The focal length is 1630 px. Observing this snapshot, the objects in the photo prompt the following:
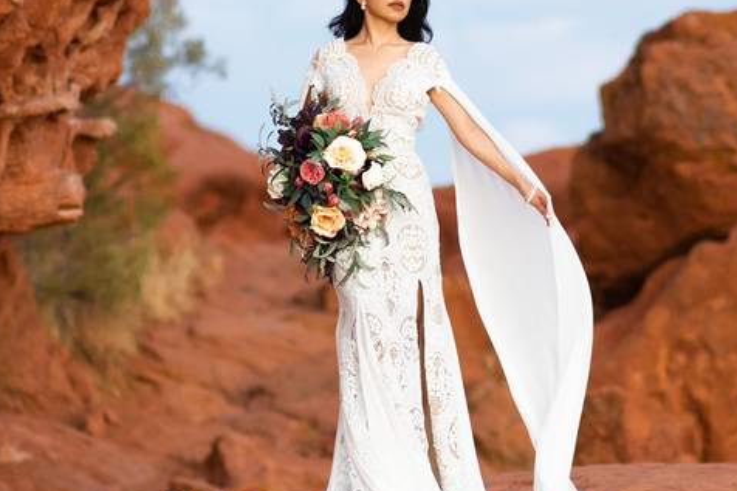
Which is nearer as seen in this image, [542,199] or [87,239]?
[542,199]

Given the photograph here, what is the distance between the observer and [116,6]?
10246 mm

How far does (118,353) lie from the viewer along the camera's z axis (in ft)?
53.7

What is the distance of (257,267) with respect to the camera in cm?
2354

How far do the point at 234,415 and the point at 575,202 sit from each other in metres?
3.97

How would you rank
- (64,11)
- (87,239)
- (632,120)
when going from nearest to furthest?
(64,11), (632,120), (87,239)

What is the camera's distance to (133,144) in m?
18.6

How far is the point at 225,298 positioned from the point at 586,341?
13179 millimetres

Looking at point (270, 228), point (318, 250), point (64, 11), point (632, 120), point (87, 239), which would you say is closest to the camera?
point (318, 250)

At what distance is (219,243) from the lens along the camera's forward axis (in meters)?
24.5

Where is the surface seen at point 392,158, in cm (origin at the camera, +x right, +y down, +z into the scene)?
(11, -40, 760)

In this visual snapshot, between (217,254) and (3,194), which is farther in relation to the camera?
(217,254)

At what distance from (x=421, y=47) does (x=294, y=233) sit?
1088 mm

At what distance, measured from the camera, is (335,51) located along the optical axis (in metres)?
7.94

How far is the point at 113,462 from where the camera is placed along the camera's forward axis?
1360 centimetres

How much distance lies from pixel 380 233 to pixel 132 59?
14.4 m

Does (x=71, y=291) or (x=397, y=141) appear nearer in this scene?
(x=397, y=141)

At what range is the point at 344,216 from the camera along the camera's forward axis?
748cm

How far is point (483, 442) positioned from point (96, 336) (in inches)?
155

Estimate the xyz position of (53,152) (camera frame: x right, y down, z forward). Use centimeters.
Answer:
(-193, -57, 1007)

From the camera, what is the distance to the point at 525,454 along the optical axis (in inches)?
605

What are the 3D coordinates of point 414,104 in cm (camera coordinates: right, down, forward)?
(22, -67, 773)

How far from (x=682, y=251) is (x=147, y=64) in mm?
9183
